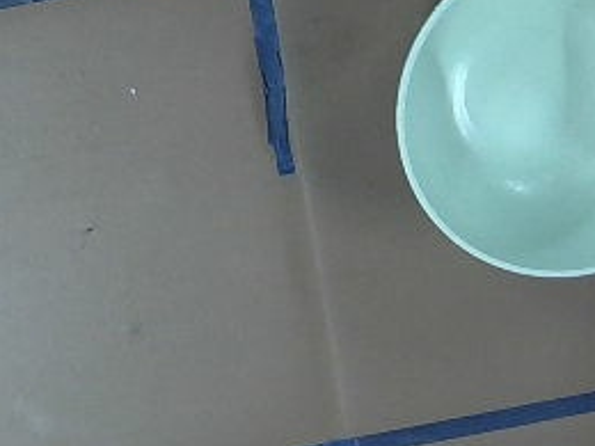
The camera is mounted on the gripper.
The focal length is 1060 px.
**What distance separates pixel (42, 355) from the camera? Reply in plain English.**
From where the picture was taken, pixel (42, 355) is about 48.5 centimeters away.

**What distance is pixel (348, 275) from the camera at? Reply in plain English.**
From the lens, pixel (348, 275) is about 48.7 centimeters away.

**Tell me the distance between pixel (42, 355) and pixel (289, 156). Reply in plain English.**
Pixel (42, 355) and pixel (289, 156) sit about 14.5 centimeters from each other.

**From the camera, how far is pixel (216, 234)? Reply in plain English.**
As far as I can tell, pixel (216, 234) is 47.5 centimeters from the camera.

